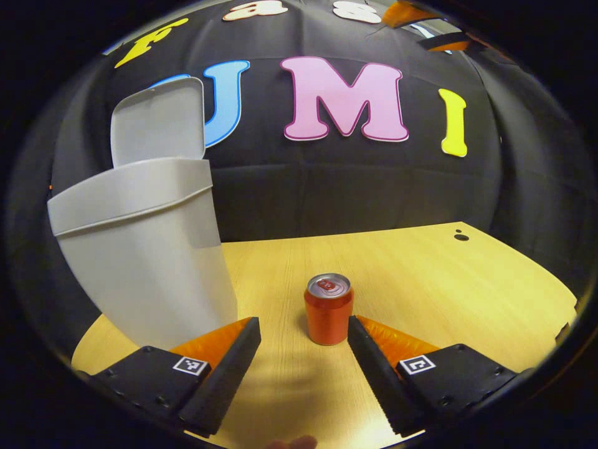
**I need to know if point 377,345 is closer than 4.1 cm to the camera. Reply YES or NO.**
NO

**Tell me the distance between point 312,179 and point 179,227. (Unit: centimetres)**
43.1 cm

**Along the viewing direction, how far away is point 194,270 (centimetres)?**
18.9 cm

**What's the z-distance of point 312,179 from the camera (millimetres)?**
542 mm

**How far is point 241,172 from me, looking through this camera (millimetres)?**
519 mm

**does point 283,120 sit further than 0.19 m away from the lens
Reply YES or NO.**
YES

